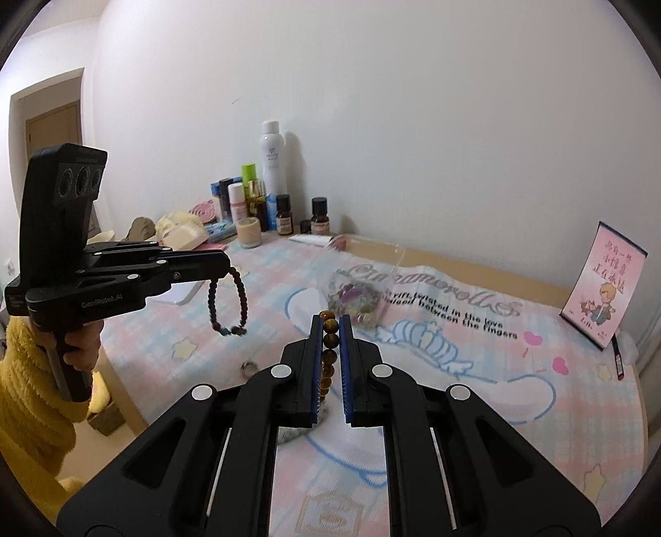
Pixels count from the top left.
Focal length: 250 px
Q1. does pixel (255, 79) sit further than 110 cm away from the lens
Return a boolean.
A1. False

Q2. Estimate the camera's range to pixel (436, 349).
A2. Approximately 25.5 cm.

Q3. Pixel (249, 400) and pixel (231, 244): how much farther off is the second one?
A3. Approximately 43.4 cm.

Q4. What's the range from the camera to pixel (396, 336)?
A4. Approximately 27.0 cm.

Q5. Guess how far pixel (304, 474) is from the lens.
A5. Approximately 14.6 cm.

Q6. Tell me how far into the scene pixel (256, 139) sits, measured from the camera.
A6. Approximately 54.0 cm.

